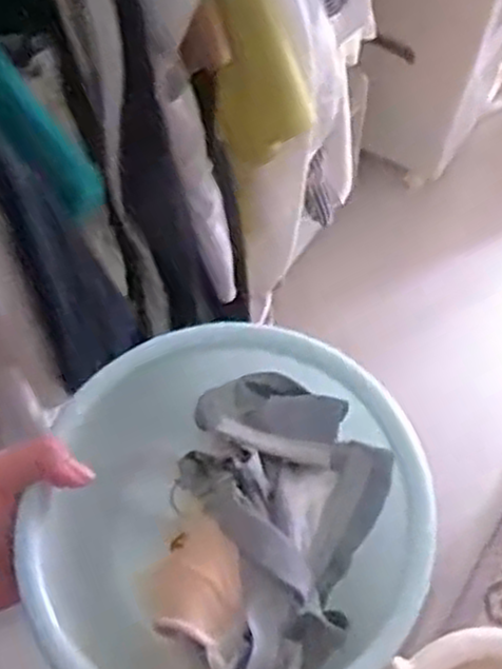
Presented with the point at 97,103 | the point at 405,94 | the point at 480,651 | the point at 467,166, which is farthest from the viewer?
the point at 467,166

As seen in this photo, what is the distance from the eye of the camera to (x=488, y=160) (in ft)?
6.602

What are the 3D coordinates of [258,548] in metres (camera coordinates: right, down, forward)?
(0.005, 0.114, 0.445)

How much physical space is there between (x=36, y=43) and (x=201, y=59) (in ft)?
0.406

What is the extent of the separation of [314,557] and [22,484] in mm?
169

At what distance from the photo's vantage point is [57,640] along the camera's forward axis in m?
0.450

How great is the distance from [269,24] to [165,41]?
0.097 m

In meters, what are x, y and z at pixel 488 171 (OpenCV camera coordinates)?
(0.610, -0.420, 2.010)

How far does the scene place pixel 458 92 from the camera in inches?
66.37

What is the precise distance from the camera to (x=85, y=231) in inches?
27.13

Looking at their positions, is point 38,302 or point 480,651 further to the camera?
point 38,302

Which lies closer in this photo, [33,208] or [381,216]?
[33,208]

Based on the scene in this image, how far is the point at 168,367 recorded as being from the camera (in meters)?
0.518

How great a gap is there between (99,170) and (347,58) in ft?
1.309

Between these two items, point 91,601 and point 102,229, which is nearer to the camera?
point 91,601

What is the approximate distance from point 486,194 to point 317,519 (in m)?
1.697

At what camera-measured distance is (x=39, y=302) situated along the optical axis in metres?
0.682

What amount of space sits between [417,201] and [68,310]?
1498 millimetres

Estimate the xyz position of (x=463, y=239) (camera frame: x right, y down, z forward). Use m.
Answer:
(0.537, -0.241, 1.998)

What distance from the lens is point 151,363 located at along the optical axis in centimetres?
51.4

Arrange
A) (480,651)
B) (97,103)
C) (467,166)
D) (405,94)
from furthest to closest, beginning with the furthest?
(467,166) → (405,94) → (97,103) → (480,651)

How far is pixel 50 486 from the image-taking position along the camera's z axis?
47.7 cm

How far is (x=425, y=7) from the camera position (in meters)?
1.526
